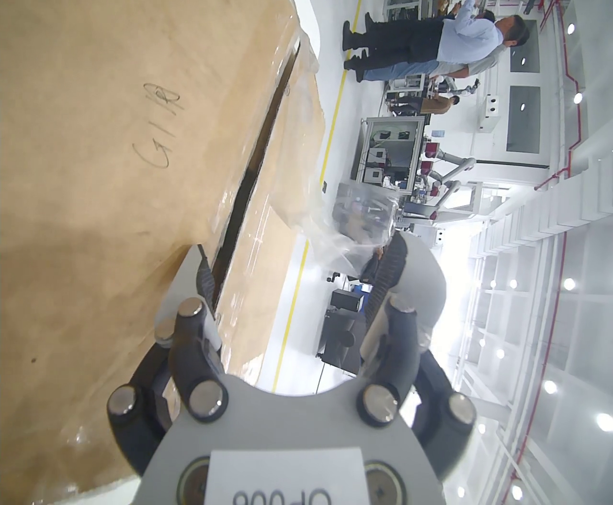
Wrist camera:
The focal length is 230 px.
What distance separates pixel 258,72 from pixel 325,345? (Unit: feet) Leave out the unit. 14
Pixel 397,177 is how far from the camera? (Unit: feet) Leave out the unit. 13
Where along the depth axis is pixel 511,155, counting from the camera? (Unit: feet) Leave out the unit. 14
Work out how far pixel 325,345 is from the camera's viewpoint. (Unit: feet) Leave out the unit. 13
